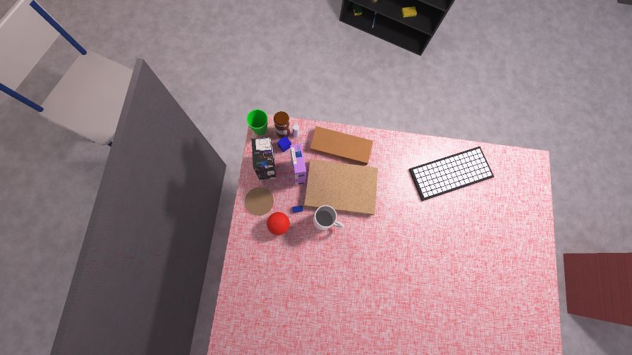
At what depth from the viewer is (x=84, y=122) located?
1.656 meters

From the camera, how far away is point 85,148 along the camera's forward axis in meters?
2.088

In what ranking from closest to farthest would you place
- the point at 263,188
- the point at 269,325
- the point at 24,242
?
1. the point at 269,325
2. the point at 263,188
3. the point at 24,242

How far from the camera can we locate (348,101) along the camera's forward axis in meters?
2.274

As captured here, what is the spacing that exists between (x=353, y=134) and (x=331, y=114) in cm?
104.8

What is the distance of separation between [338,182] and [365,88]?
1360mm

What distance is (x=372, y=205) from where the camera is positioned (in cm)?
113.9

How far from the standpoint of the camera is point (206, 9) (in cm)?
239.4

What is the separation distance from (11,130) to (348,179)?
2334mm

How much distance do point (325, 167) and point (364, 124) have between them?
45.98 inches

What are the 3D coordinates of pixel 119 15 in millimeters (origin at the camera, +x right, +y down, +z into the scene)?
(-1444, -1195, 2342)

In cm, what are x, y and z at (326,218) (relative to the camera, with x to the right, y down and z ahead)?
(3.9, 14.6, 114.6)

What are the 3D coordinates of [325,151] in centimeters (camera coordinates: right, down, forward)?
(3.5, -9.5, 117.9)

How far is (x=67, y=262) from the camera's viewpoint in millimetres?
1916

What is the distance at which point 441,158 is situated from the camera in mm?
1214

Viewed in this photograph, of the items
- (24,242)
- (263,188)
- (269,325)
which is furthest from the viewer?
(24,242)

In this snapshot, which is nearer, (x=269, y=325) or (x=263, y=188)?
(x=269, y=325)

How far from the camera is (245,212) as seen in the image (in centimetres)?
113.9

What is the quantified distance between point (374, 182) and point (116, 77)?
1522mm

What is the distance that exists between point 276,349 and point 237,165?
4.311ft

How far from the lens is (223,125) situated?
217.9cm

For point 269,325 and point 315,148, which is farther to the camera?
point 315,148

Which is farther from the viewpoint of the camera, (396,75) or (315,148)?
(396,75)
